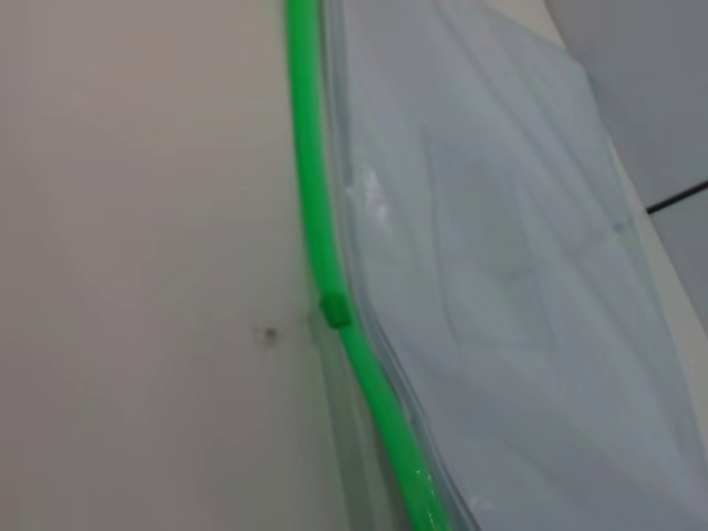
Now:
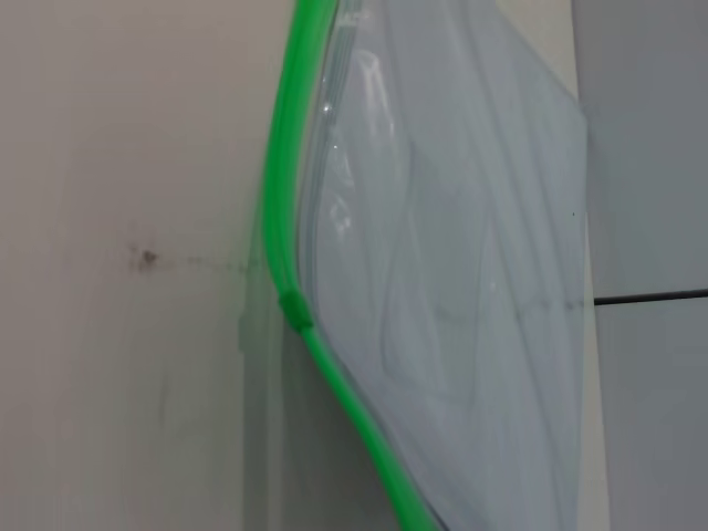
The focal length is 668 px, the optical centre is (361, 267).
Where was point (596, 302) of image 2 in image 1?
[649, 210]
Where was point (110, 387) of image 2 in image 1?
[288, 450]
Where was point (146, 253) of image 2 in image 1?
[269, 328]
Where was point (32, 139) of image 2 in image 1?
[149, 272]
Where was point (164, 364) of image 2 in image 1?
[320, 414]
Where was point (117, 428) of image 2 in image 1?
[307, 481]
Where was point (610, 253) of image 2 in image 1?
[644, 162]
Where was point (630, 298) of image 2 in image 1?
[679, 195]
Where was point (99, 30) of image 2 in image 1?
[159, 159]
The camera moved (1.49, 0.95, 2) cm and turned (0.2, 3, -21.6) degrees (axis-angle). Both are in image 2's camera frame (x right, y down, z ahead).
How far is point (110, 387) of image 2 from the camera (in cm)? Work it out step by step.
In image 1: (288, 450)
Lens distortion: small
Corrected for the turn = (288, 450) rotated by (-0.2, -3, 21.6) degrees = (190, 408)
Disparity in x = 190 - 110 = 80 px
Pixels from centre = 190 - 361 = -171 px
Depth = (focal length × move right - pixels from centre × move ahead) / disparity = (668 × 1.49 - (-171) × 2) / 80 = (995.32 - (-342)) / 80 = 1337.32 / 80 = 16.7 cm
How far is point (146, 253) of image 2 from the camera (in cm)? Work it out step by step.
In image 1: (269, 328)
Lens distortion: small
Corrected for the turn = (269, 328) rotated by (-0.2, -3, 21.6) degrees = (217, 286)
Disparity in x = 217 - 146 = 71 px
Pixels from centre = 217 - 361 = -144 px
Depth = (focal length × move right - pixels from centre × move ahead) / disparity = (668 × 1.49 - (-144) × 2) / 71 = (995.32 - (-288)) / 71 = 1283.32 / 71 = 18.1 cm
